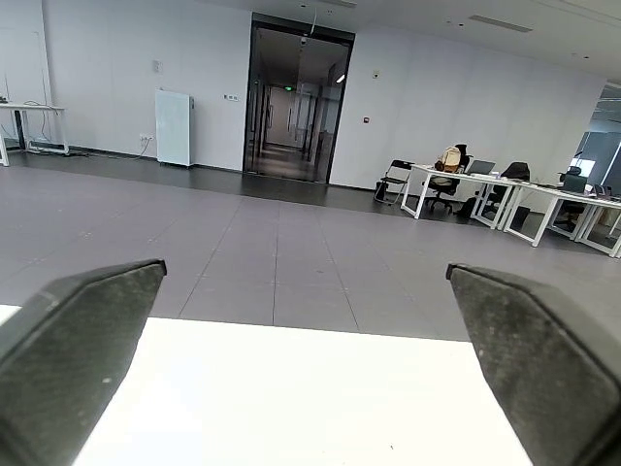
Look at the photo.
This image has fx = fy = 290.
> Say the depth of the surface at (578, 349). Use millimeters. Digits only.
52
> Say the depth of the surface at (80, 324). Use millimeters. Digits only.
63
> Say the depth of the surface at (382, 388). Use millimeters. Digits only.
349
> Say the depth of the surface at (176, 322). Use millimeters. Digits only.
399
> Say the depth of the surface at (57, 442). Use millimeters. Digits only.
57
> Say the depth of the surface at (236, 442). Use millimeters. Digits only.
269
